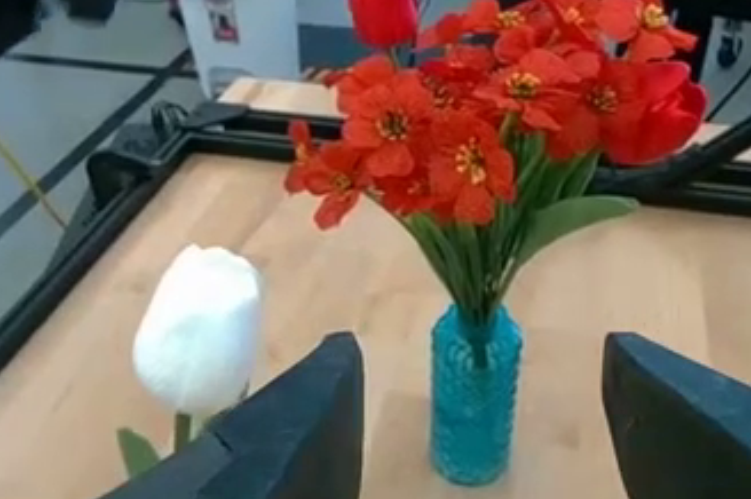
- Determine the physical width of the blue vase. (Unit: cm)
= 4.9
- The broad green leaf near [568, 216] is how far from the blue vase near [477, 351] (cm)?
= 12.6
